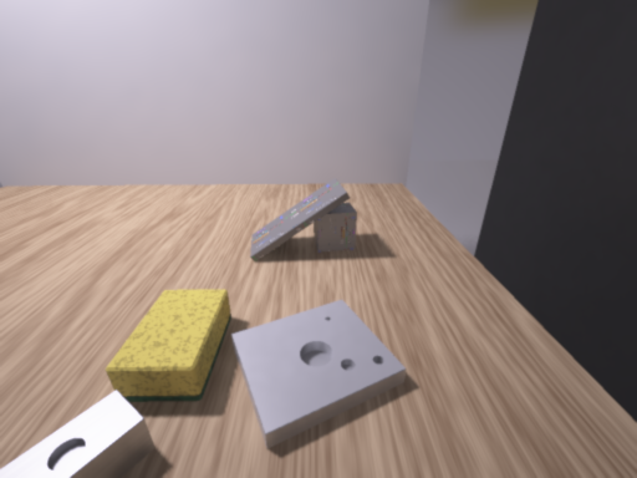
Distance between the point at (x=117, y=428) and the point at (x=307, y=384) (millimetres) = 131
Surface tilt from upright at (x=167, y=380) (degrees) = 0
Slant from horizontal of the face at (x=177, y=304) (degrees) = 0
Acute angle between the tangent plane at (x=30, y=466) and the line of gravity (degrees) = 90
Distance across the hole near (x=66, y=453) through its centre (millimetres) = 19
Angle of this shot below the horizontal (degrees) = 26
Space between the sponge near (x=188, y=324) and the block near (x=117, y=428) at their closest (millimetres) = 13
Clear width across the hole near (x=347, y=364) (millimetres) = 13
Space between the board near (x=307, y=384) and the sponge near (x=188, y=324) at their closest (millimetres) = 12
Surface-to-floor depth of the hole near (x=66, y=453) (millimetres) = 6
